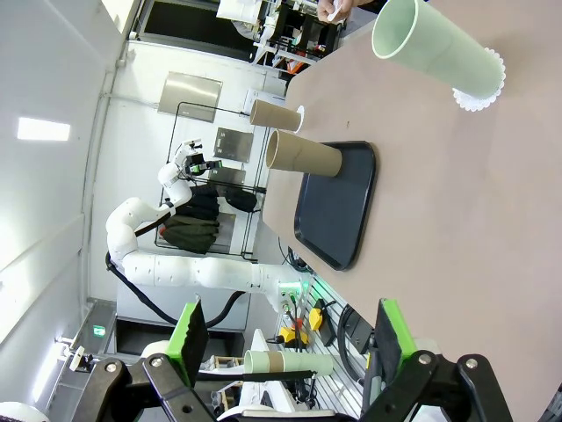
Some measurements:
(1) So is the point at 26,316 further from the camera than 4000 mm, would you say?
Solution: nope
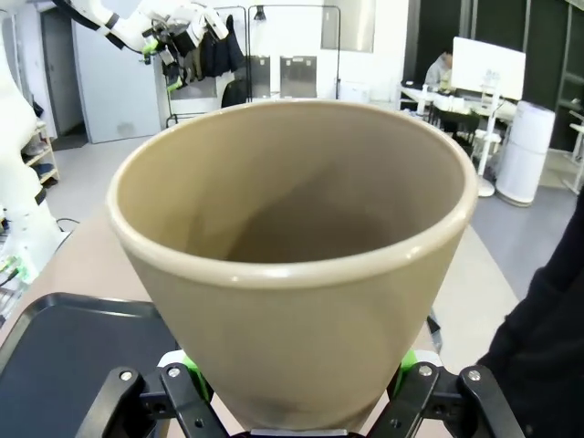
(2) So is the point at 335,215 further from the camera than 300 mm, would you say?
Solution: nope
